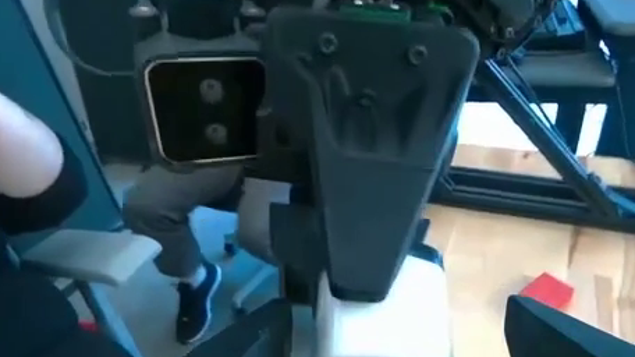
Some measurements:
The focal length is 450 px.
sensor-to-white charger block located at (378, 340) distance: 10.1 cm.
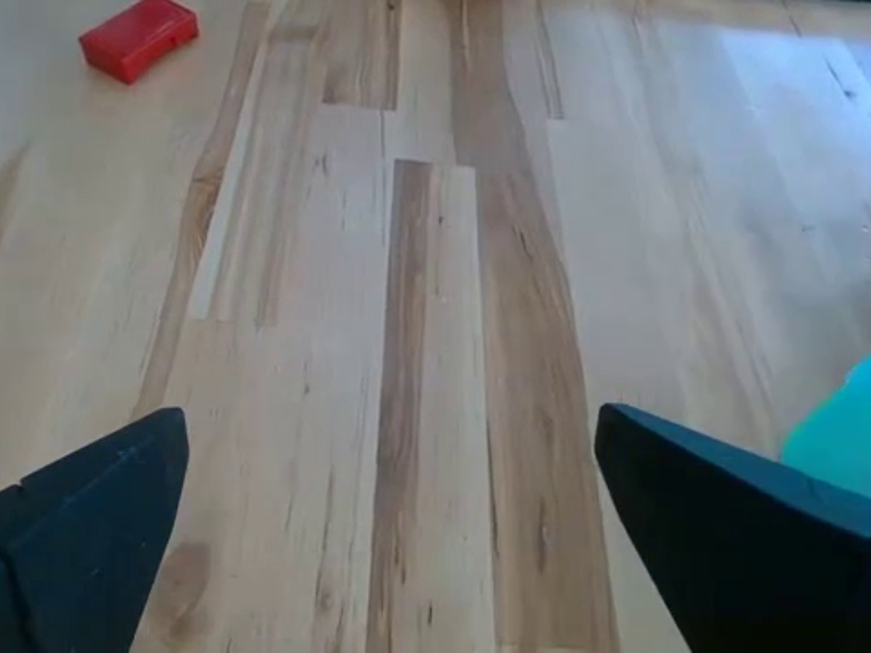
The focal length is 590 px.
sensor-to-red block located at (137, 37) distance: 33.4 cm.
